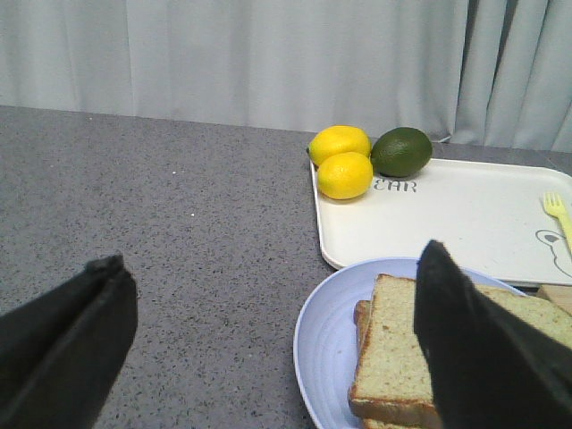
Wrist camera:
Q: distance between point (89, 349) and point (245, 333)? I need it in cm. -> 28.2 centimetres
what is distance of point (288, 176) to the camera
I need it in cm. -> 58.7 centimetres
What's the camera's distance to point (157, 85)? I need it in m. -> 0.691 metres
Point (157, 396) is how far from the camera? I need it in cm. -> 29.6 centimetres
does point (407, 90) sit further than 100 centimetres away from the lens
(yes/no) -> No
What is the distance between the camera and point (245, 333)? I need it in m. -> 0.349 metres
